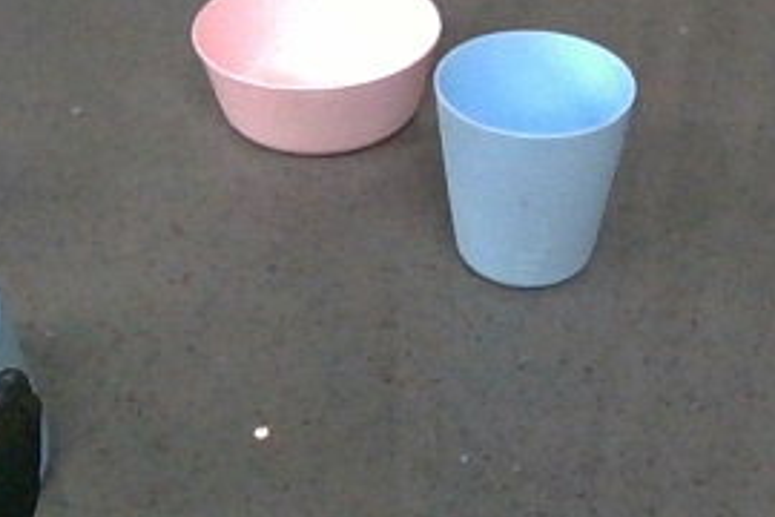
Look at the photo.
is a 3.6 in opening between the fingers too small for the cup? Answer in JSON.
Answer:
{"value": false}
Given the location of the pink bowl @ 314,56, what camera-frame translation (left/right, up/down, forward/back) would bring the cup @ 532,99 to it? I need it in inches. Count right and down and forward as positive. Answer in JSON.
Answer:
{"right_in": -4.1, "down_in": -1.1, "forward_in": 5.2}
